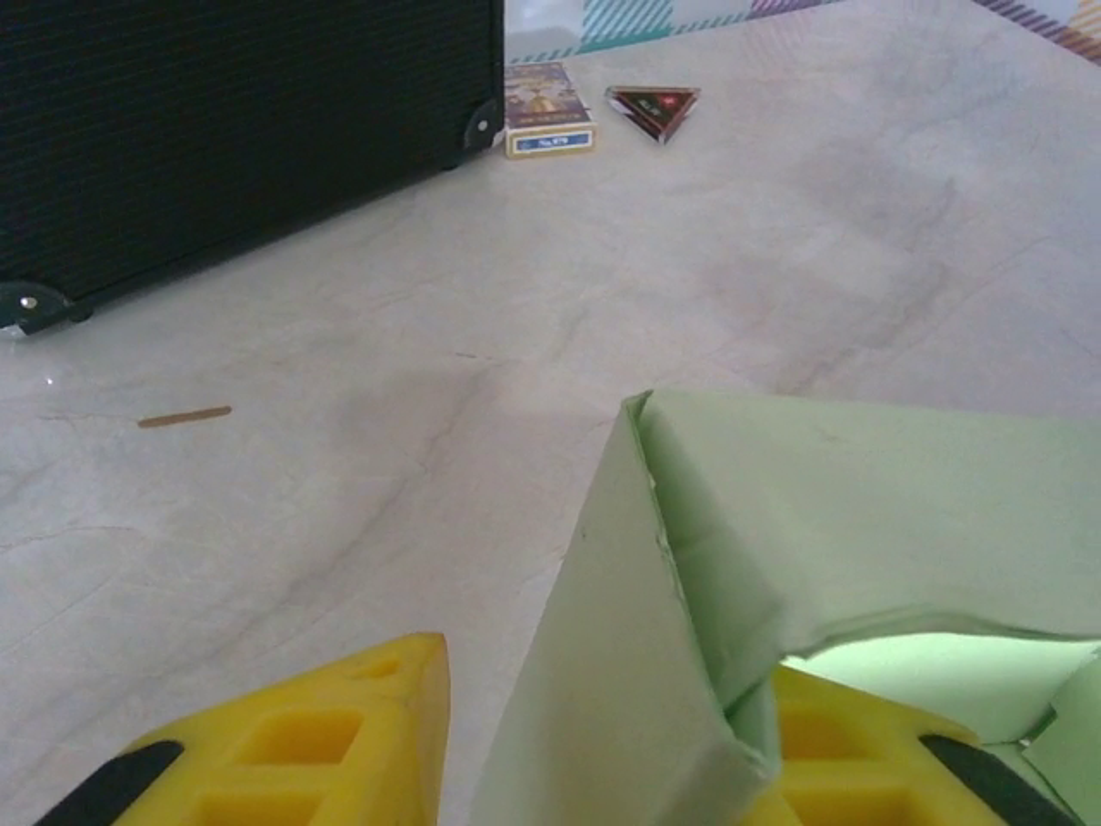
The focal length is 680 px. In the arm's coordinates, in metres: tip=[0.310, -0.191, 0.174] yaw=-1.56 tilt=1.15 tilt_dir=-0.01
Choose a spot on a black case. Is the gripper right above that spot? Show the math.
Black case: at (207, 121)
Spot straight below the gripper: below the picture
Offset right in the picture ≈ -0.146 m
Offset up in the picture ≈ 0.263 m
Picture right, in the arm's axes = (cos(yaw), sin(yaw)) = (cos(-1.56), sin(-1.56)) = (0.011, -1.000)
Picture up, in the arm's axes = (-sin(yaw), cos(yaw)) = (1.000, 0.011)
Move = offset right × picture right + offset up × picture up = -0.146 × (0.011, -1.000) + 0.263 × (1.000, 0.011) = (0.261, 0.149) m
Target = tip + move = (0.310, -0.191) + (0.261, 0.149) = (0.571, -0.042) m
Distance to move = √(0.261² + 0.149²) = 0.301 m
Lined up (within 0.02 m)? 0.301 ≥ 0.02, so no
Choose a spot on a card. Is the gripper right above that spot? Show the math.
Card: at (547, 107)
Spot straight below the gripper: below the picture
Offset right in the picture ≈ 0.012 m
Offset up in the picture ≈ 0.405 m
Picture right, in the arm's axes = (cos(yaw), sin(yaw)) = (cos(-1.56), sin(-1.56)) = (0.011, -1.000)
Picture up, in the arm's axes = (-sin(yaw), cos(yaw)) = (1.000, 0.011)
Move = offset right × picture right + offset up × picture up = 0.012 × (0.011, -1.000) + 0.405 × (1.000, 0.011) = (0.405, -0.008) m
Target = tip + move = (0.310, -0.191) + (0.405, -0.008) = (0.715, -0.199) m
Distance to move = √(0.405² + (-0.008)²) = 0.405 m
Lined up (within 0.02 m)? 0.405 ≥ 0.02, so no
